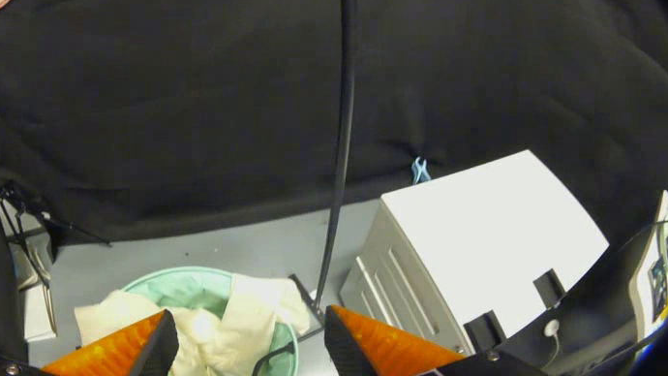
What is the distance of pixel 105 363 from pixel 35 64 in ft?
3.165

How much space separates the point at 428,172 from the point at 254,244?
0.977 metres

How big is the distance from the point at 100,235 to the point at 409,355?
1473mm

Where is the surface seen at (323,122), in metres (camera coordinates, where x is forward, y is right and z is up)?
(1.084, -0.030, 0.262)

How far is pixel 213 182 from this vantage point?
1.116 m

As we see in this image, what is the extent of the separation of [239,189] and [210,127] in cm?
36.4

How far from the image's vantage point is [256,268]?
123.6cm

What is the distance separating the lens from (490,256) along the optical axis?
644 mm

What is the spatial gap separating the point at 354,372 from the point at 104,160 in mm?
1107

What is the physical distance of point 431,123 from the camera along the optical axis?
135.2 cm

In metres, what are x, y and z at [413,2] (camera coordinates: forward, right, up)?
(0.857, 0.327, 0.683)

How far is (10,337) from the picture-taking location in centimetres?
52.2

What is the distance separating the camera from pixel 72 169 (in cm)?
81.6

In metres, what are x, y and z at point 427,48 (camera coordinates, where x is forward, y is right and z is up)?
(1.029, 0.389, 0.566)

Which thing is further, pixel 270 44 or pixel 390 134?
pixel 390 134

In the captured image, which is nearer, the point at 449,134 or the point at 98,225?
the point at 98,225

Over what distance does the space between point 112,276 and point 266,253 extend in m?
0.700

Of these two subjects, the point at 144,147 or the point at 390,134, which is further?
the point at 390,134

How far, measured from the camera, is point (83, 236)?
1.084m

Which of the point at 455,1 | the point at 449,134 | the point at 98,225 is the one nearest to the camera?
the point at 455,1

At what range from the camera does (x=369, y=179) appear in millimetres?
1510

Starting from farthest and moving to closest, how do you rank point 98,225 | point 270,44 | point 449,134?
point 449,134
point 98,225
point 270,44

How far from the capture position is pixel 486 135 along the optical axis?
1558mm
